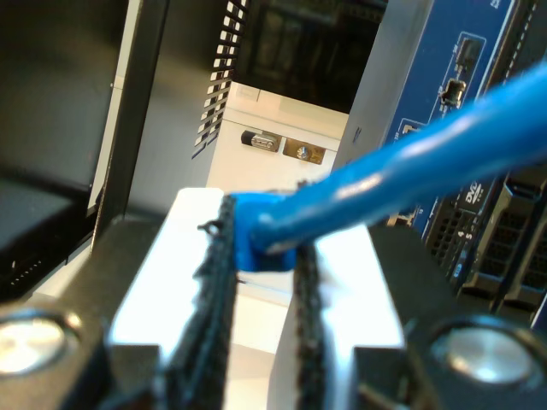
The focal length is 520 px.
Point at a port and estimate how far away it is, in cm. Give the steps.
Position in the image: (453, 94)
Endpoints: (448, 106), (456, 79)
Apparent span = √((456 − 448)² + (106 − 79)²) = 28 px
Real span ≈ 1.6 cm
Distance = focal length × real span / apparent span = 520 × 1.6 / 28 = 29.7 cm
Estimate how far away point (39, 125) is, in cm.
62.9
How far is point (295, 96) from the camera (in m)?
2.631
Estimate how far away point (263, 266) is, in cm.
9.9
